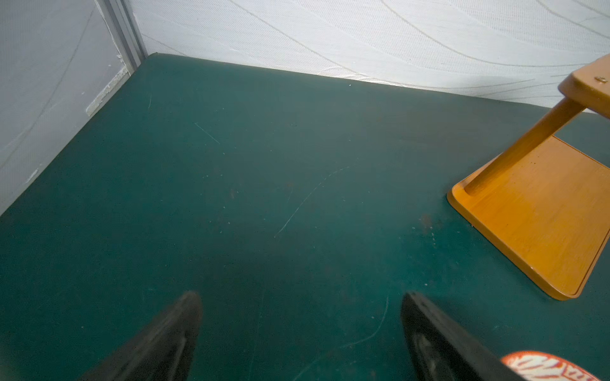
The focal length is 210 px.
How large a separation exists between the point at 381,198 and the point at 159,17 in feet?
1.320

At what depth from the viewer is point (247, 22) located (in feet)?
1.096

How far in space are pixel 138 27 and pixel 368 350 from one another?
0.488 metres

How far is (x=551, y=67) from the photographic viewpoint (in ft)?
1.359

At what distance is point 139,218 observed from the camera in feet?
0.647

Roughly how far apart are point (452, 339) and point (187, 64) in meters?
0.455

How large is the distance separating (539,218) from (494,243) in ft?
0.257

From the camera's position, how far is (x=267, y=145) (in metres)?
0.275

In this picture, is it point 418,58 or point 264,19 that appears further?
point 418,58

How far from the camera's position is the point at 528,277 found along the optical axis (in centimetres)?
21.2

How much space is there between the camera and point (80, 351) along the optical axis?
0.459 feet

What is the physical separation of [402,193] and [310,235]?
127mm

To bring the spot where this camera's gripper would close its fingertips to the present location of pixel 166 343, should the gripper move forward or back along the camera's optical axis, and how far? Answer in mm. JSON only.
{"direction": "back", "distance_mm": 23}

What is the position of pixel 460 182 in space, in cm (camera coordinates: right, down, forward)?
(20.1, -0.3, 27.0)

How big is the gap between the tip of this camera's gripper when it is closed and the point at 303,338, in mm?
86

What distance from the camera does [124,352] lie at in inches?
2.54

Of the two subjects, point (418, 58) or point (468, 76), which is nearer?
point (418, 58)

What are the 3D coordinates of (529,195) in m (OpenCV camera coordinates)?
(0.289, 0.013, 0.270)

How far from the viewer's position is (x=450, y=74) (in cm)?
41.6

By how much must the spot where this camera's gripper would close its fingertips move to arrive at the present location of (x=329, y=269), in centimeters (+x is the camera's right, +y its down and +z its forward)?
(2.5, 2.1, 9.6)

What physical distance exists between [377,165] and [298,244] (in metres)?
0.150

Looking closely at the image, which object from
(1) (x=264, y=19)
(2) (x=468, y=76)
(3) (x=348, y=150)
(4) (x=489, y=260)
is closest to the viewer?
(4) (x=489, y=260)

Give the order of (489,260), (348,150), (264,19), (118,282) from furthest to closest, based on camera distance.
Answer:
(264,19) > (348,150) > (489,260) > (118,282)

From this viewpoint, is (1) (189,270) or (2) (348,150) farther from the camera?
(2) (348,150)

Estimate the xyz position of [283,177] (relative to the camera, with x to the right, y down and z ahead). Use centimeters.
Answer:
(-2.1, -0.7, 24.7)

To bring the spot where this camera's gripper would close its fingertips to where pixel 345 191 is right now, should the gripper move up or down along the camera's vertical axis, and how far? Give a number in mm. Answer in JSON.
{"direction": "up", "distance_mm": 43}

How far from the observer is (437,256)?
0.213 metres
